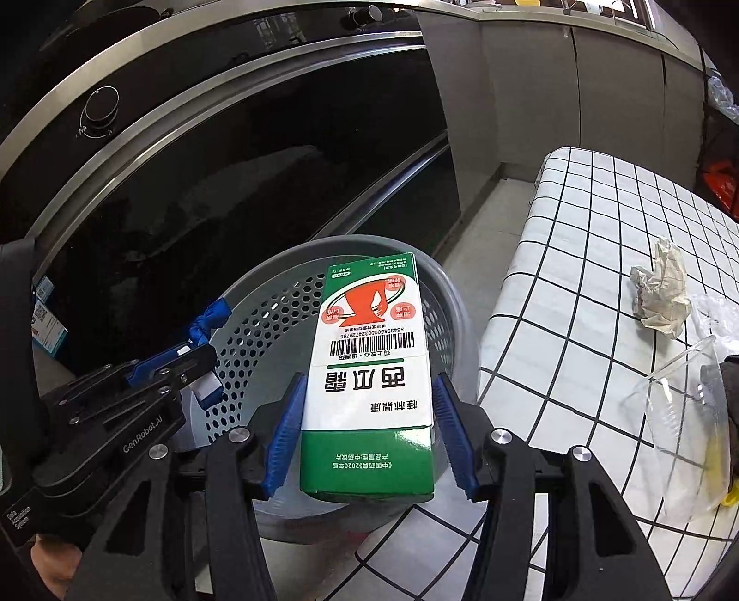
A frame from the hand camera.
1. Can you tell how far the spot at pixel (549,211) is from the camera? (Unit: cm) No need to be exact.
The camera is 25 centimeters from the spot at pixel (549,211).
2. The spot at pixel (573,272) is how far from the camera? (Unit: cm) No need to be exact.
19 centimeters, roughly.
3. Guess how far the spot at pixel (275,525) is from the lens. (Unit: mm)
Roughly 123 millimeters from the viewpoint.
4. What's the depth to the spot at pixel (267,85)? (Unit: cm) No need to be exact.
The depth is 27 centimeters.
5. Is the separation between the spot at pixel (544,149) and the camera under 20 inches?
nope
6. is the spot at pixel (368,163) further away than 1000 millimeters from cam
nope
